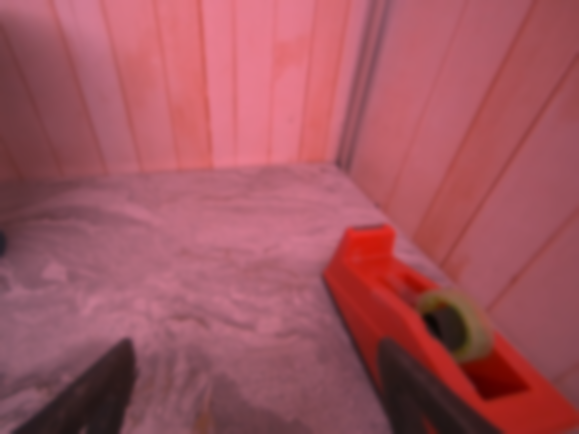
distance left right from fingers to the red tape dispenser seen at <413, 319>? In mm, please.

For the red tape dispenser seen at <413, 319>: 100 mm to the right.

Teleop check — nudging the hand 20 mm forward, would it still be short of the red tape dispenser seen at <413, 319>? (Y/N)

Y

